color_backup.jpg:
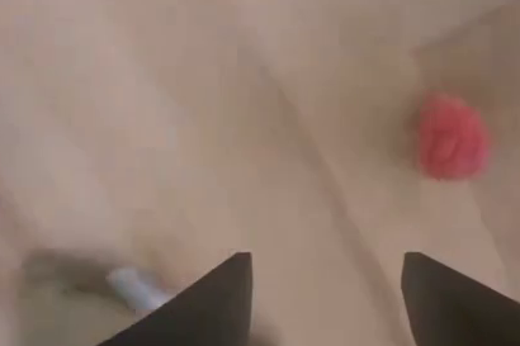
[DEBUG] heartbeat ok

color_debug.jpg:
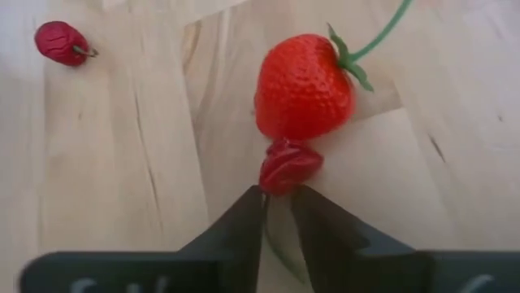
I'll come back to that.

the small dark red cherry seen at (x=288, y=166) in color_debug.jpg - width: 2 centimetres
